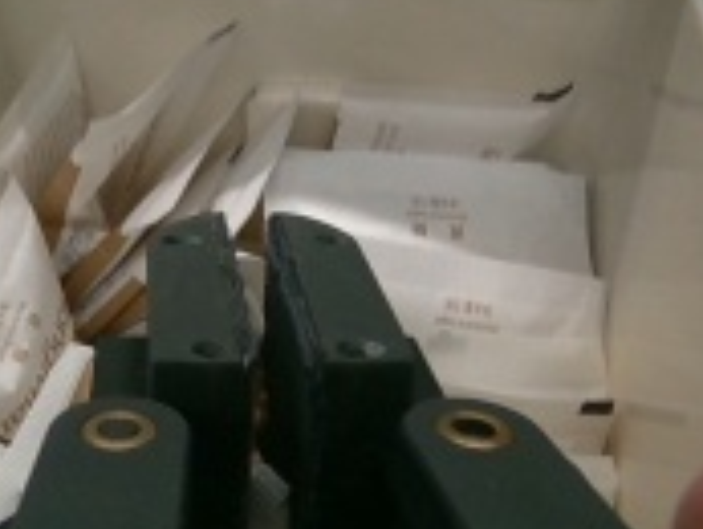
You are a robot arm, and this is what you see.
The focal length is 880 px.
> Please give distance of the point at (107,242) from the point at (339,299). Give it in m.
About 0.097 m.
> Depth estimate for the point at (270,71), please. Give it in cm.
18.9 cm, roughly.
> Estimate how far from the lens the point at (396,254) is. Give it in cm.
I'd say 16.3 cm.
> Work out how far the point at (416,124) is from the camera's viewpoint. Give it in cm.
Roughly 19.0 cm.
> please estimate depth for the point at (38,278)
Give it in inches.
That's 6.4 in.
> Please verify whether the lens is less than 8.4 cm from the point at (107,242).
No.
